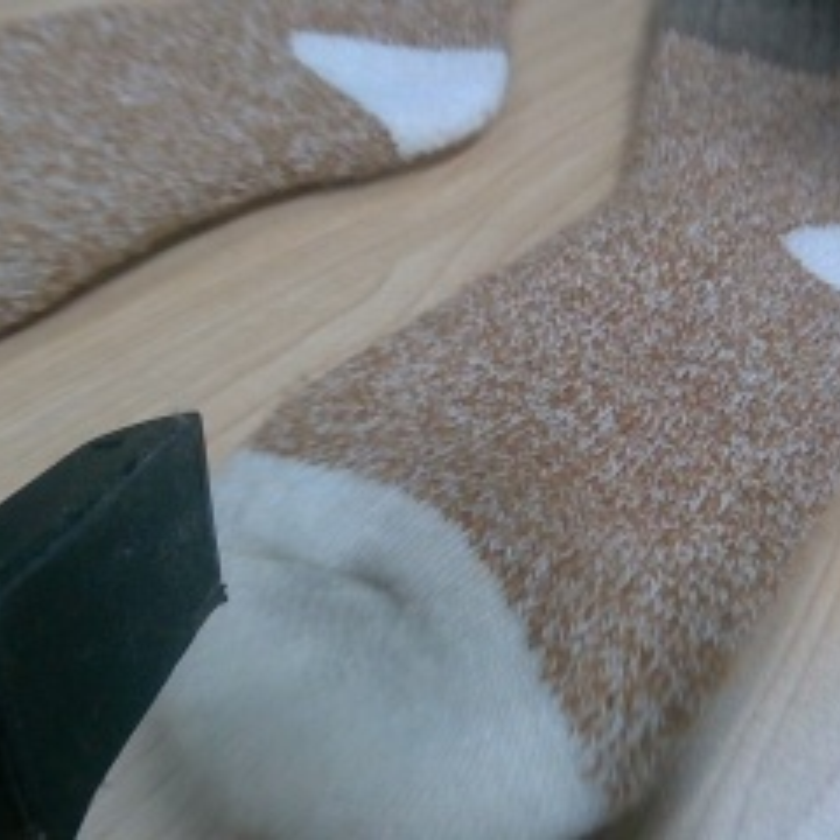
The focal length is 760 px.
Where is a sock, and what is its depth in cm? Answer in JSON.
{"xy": [519, 505], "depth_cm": 13.2}
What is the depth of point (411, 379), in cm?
15.3
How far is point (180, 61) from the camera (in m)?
0.20
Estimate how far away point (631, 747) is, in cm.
11.2
